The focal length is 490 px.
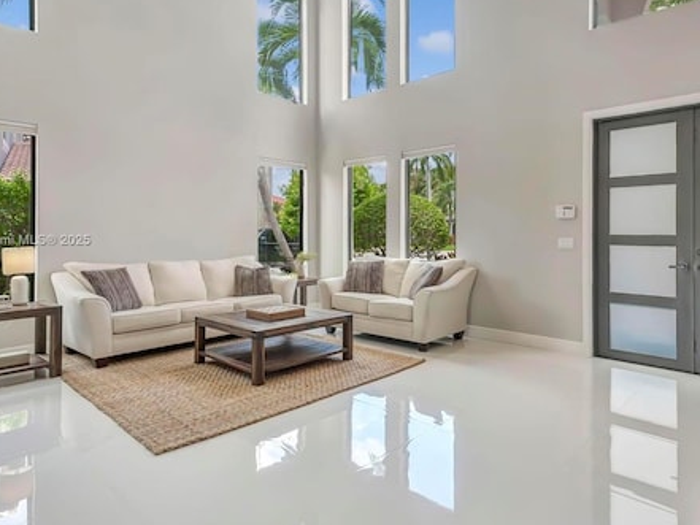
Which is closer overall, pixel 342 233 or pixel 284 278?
pixel 284 278

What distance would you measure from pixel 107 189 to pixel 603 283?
510 centimetres

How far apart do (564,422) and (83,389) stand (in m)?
3.42

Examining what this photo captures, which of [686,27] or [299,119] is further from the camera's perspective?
[299,119]

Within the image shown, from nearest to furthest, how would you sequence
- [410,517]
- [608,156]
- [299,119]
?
[410,517]
[608,156]
[299,119]

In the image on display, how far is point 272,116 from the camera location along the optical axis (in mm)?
6792

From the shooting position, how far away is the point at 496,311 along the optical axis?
5284 mm

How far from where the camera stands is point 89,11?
5145 millimetres

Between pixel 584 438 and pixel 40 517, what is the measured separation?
2706mm

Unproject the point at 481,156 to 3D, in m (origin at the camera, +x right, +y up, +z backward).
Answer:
(1.48, 1.19, -5.33)

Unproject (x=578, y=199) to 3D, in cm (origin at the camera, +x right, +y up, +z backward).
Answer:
(222, 62, -456)

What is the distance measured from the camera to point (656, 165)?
411 centimetres

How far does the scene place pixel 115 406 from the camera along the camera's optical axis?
3.48m

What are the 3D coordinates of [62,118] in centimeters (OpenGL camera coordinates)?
(-279, 142, -505)

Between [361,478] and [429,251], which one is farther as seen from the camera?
[429,251]

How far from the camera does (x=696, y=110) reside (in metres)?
3.84

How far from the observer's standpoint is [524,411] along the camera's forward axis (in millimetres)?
3237

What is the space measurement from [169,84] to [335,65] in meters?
2.39

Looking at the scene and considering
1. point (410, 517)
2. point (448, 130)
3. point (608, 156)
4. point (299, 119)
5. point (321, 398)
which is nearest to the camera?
point (410, 517)

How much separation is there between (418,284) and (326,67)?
3826 mm

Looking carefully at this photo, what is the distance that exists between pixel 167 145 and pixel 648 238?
16.9ft

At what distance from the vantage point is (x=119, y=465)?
2675mm

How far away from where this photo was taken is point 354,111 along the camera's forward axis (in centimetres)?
675
